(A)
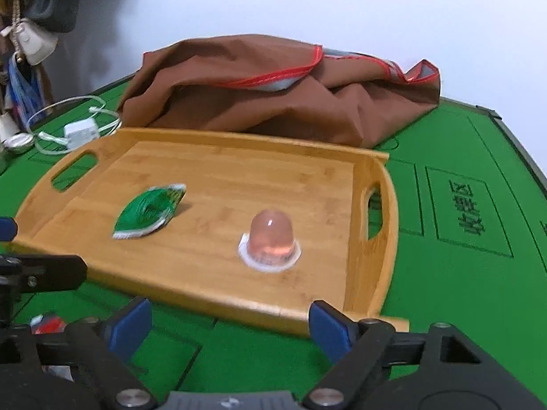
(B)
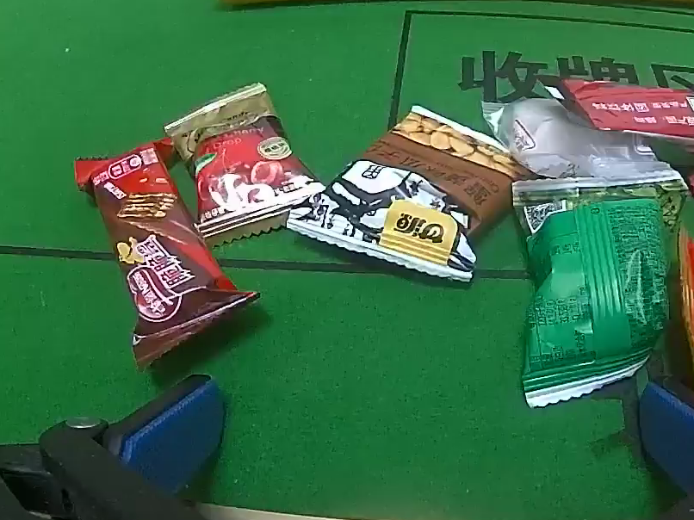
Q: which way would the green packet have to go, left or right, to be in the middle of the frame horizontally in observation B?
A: Left.
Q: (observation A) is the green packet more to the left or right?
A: Left.
